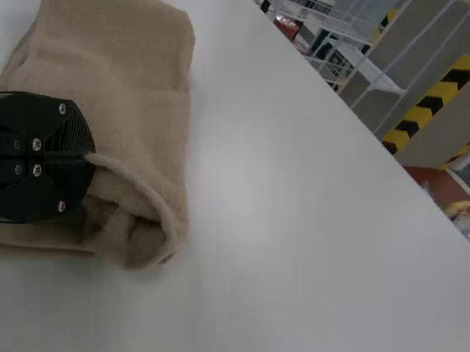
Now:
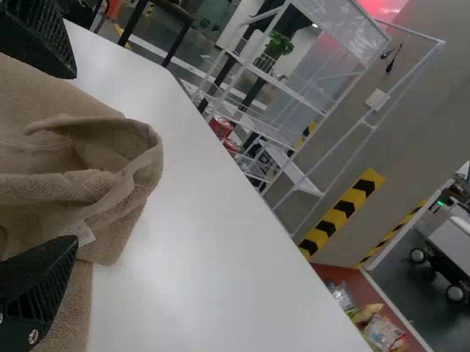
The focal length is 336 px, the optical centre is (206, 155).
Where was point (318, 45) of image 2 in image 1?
out of view
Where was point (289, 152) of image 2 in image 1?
[365, 47]
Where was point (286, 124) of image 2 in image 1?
[361, 15]
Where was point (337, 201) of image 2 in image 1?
[421, 97]
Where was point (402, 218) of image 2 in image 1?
out of view
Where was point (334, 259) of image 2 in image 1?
[416, 159]
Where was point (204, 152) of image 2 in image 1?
[271, 51]
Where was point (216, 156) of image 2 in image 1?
[284, 54]
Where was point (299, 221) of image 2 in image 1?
[377, 123]
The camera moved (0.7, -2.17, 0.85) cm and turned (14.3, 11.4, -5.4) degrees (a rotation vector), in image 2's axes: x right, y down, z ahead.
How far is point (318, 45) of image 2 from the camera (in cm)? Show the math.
In image 1: out of view, so can't triangulate
Depth by eye ~ 277.2 cm
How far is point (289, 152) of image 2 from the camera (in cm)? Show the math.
In image 1: (365, 47)
Lens distortion: small
With the camera's turn undone = (365, 47) rotated by (-14.3, -11.4, 5.4) degrees = (289, 149)
Parallax in y = 149 - 152 = -3 px, too small to triangulate
Depth by eye ~ 268.2 cm
